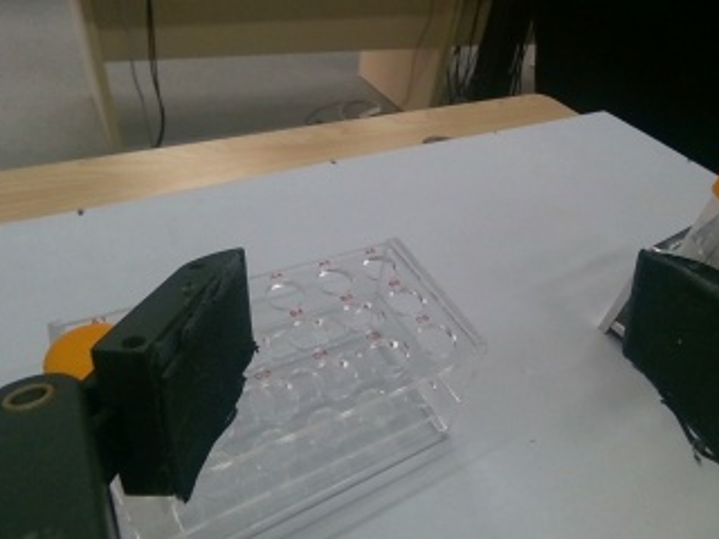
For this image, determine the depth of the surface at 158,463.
Looks like 6.9 cm.
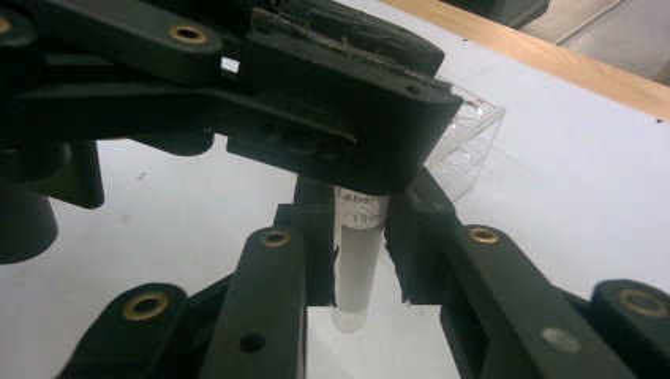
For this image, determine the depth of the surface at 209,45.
Looks like 6.7 cm.
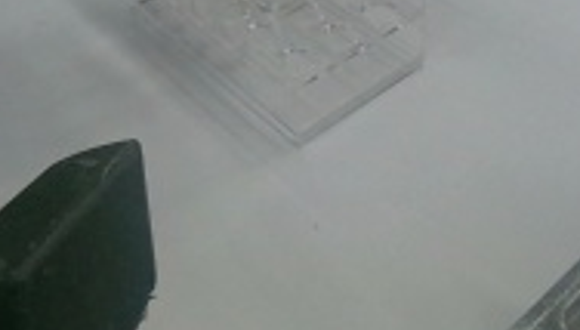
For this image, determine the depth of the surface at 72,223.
Looks like 7.9 cm.
